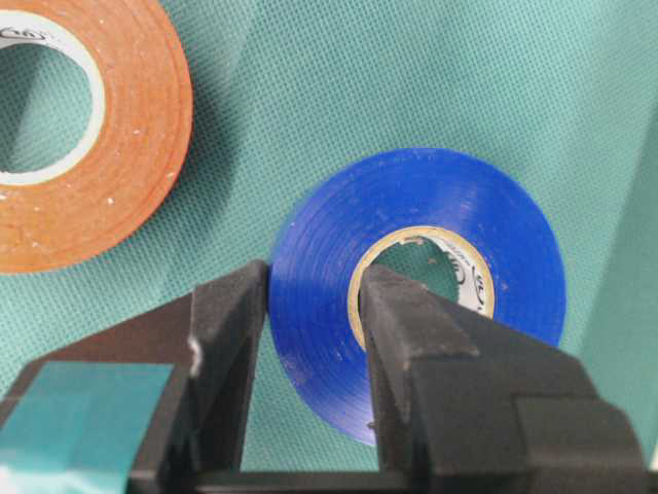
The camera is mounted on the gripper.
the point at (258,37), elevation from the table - 0.00 m
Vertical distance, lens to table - 0.17 m
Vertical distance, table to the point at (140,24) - 0.02 m
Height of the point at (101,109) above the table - 0.02 m
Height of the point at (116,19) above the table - 0.02 m
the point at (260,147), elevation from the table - 0.00 m
